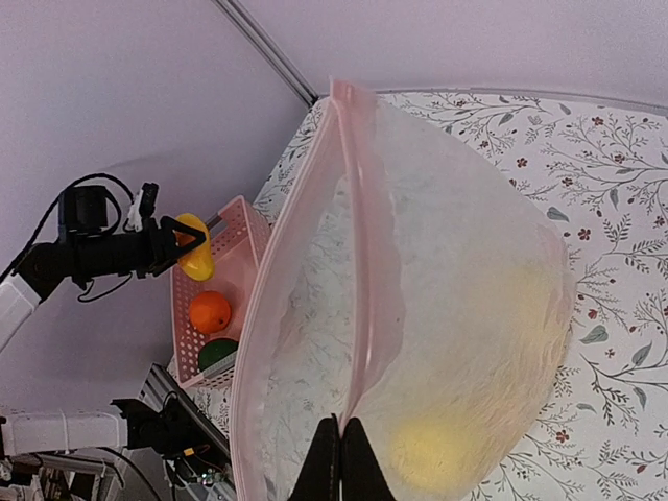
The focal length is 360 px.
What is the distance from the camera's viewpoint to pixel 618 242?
0.33 metres

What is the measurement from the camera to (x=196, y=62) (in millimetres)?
614

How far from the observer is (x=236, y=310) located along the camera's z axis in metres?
0.61

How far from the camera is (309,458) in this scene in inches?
2.77

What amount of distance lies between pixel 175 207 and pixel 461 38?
0.61 metres

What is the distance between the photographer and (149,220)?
1.508 feet

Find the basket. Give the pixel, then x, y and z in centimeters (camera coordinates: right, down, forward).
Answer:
[238,252], at (-19.0, 0.6, 67.9)

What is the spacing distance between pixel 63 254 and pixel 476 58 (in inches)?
26.84

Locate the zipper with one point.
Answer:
(357,209)

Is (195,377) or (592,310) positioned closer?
(592,310)

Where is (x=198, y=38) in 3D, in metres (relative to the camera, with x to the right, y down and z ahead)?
(-0.279, -0.429, 0.600)

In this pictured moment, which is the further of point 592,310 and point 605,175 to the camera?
point 605,175

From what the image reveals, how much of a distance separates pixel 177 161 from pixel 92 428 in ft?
1.66

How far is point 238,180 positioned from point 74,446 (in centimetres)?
61.3

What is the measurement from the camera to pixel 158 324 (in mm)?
681

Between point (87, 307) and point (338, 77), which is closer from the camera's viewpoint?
point (87, 307)

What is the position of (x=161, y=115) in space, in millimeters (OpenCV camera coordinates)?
(-335, -256, 594)

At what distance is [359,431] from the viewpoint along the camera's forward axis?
0.08 m

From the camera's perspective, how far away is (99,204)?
0.41 meters
